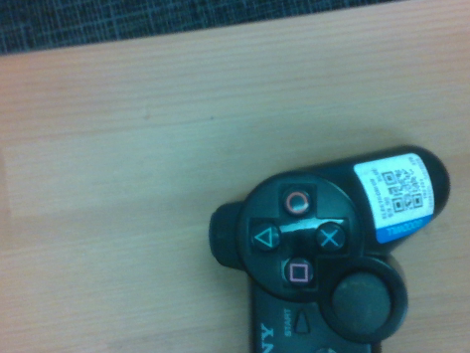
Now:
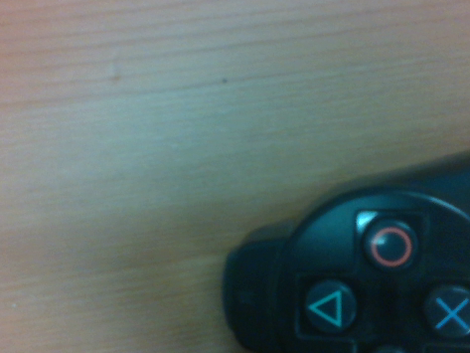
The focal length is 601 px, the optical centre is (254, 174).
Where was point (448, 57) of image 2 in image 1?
[345, 104]
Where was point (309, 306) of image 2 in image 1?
[255, 237]
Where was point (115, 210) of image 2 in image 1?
[146, 196]
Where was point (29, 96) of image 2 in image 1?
[96, 128]
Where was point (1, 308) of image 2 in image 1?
[75, 257]
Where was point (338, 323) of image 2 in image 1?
[270, 245]
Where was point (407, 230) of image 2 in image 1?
[306, 194]
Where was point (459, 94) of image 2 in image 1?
[352, 126]
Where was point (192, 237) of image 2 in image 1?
[192, 212]
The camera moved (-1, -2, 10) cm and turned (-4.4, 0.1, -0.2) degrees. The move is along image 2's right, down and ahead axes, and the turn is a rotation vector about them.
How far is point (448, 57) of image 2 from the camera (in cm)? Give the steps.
In image 1: (345, 104)
Lens distortion: small
With the camera's turn undone = (345, 104) rotated by (4.4, -0.1, 0.2) degrees = (345, 57)
Shift in x = 345 - 448 = -103 px
Pixels from centre = 345 - 254 = 91 px
Depth = (focal length * move right - pixels from centre * move ahead) / shift = (601 * (-1) - 91 * 10) / (-103) = (-601 - 910) / (-103) = -1511 / (-103) = 14.7 cm
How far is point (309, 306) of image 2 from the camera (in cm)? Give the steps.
In image 1: (255, 237)
Lens distortion: small
With the camera's turn undone = (255, 237) rotated by (4.4, -0.1, 0.2) degrees = (254, 191)
Shift in y = 191 - 306 = -115 px
Pixels from centre = 191 - 174 = 17 px
Depth = (focal length * move down - pixels from centre * move ahead) / shift = (601 * (-2) - 17 * 10) / (-115) = (-1202 - 170) / (-115) = -1372 / (-115) = 11.9 cm
